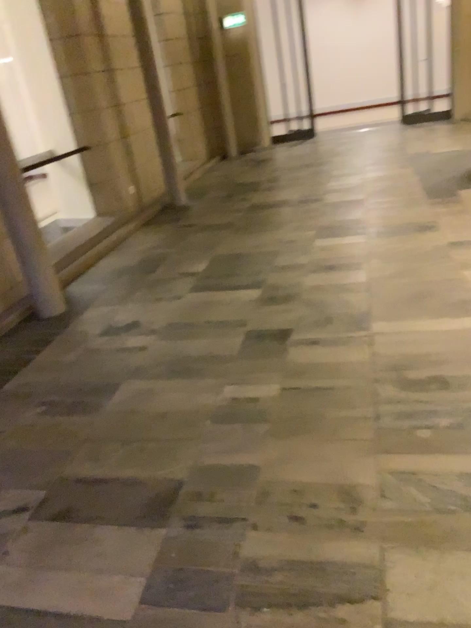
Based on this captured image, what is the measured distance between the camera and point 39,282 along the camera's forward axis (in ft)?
12.8

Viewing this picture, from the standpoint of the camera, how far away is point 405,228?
4625 mm

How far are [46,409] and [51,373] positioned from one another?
1.37 ft

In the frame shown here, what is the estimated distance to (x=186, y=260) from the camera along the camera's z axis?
15.6ft

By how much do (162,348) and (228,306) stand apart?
0.64 m

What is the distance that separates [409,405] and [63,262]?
3.57 meters

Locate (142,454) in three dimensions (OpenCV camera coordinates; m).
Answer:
(-0.41, 0.65, 2.34)

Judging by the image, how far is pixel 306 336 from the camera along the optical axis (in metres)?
3.10

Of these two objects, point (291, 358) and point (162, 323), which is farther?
point (162, 323)

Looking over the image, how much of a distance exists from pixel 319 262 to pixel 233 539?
2721mm

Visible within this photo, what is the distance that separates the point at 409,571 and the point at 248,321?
1978 mm

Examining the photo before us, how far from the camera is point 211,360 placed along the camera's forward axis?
9.88ft

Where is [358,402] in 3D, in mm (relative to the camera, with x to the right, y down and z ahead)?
(574, 441, 2436)

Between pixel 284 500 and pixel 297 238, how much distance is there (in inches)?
127

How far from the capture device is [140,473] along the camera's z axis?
7.30 ft

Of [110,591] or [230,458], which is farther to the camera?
[230,458]

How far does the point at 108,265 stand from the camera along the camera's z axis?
4965mm

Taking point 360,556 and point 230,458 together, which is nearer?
point 360,556

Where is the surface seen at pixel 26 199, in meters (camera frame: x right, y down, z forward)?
(-1.52, -0.80, 3.85)

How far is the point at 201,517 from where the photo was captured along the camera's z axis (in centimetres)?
195

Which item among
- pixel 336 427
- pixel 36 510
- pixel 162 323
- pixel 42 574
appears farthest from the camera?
pixel 162 323

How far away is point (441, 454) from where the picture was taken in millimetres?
2057

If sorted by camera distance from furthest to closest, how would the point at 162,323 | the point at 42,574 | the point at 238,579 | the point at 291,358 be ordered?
the point at 162,323 > the point at 291,358 > the point at 42,574 > the point at 238,579
